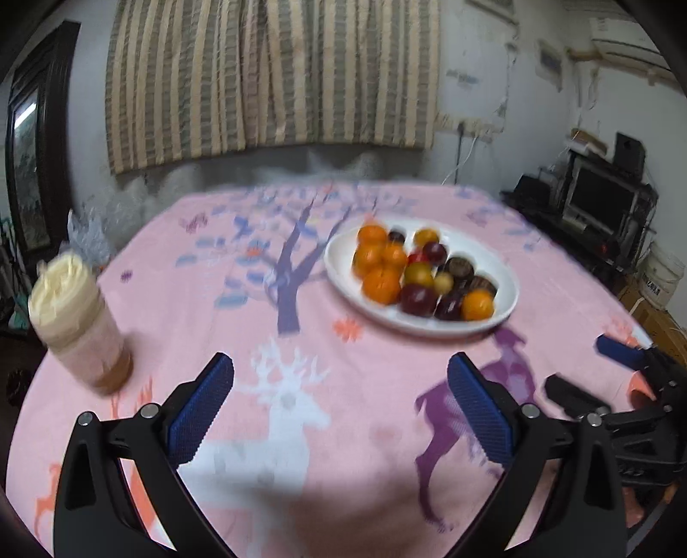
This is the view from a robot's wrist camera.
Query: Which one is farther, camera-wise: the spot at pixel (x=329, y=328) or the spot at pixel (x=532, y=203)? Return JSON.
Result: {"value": "spot at pixel (x=532, y=203)"}
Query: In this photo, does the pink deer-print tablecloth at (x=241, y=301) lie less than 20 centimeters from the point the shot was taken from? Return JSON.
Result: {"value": false}
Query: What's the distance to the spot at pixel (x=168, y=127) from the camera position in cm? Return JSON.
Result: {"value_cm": 79.4}
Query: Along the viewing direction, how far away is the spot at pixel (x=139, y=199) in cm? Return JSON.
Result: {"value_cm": 95.0}
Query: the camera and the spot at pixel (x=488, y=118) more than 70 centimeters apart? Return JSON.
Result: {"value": true}
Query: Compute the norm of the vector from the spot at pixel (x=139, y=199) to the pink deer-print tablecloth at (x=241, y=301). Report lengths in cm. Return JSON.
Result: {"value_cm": 114.7}
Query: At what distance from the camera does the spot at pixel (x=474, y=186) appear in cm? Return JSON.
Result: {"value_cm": 117.8}
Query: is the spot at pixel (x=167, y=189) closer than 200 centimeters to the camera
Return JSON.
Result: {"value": true}
